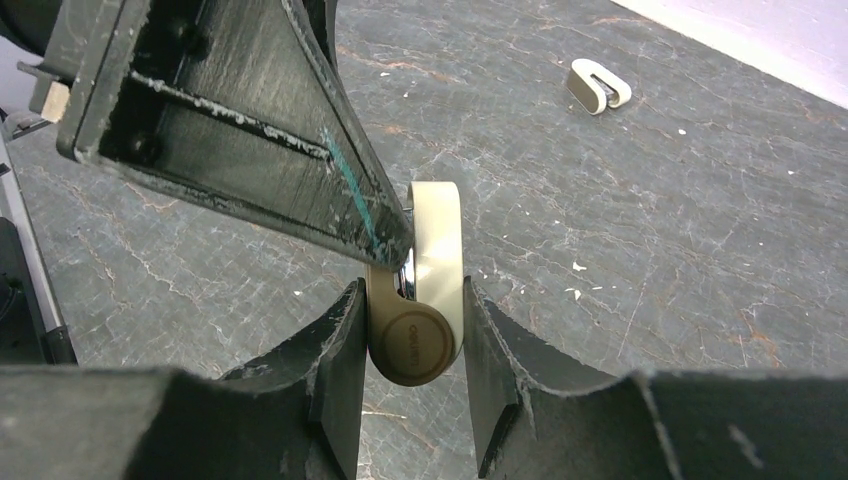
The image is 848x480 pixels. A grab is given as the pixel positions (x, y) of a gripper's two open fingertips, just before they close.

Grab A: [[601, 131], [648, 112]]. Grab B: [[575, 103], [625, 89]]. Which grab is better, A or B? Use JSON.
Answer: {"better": "B", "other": "misses"}

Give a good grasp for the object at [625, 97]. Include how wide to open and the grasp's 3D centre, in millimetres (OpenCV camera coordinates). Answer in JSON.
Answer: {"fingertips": [[564, 72], [625, 114]], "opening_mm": 87, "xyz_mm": [183, -158, 458]}

